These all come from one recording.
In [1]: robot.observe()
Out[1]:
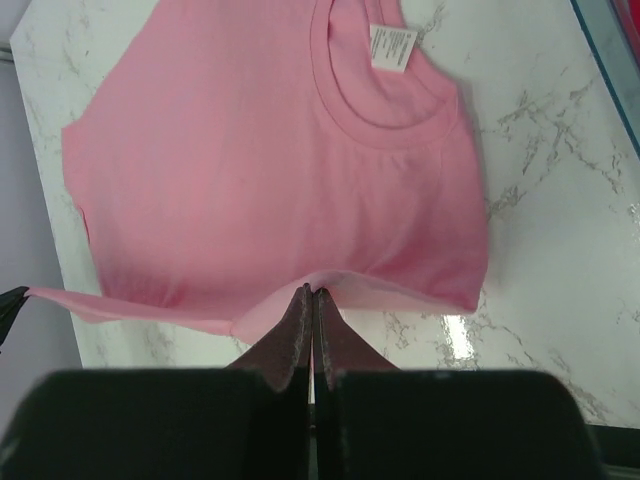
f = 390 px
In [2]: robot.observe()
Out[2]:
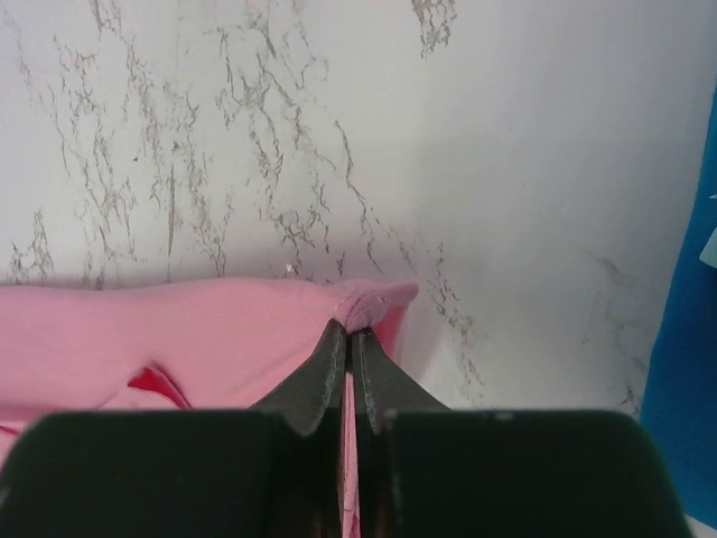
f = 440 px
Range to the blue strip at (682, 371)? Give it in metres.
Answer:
0.114 m
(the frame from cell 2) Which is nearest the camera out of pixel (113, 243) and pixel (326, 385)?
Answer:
pixel (326, 385)
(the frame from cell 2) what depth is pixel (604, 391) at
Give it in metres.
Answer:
0.147 m
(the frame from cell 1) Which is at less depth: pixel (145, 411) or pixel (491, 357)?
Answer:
pixel (145, 411)
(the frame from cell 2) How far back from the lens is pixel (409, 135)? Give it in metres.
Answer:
0.177 m
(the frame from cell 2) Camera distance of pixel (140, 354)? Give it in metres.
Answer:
0.256 m
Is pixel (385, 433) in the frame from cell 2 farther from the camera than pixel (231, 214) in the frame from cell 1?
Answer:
no
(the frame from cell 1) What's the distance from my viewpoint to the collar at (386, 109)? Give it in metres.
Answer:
0.305 m
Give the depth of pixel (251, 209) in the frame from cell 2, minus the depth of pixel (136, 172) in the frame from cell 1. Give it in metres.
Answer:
-0.318 m
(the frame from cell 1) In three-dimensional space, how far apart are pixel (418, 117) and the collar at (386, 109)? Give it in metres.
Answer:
0.027 m
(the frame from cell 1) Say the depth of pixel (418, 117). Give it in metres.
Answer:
0.292 m
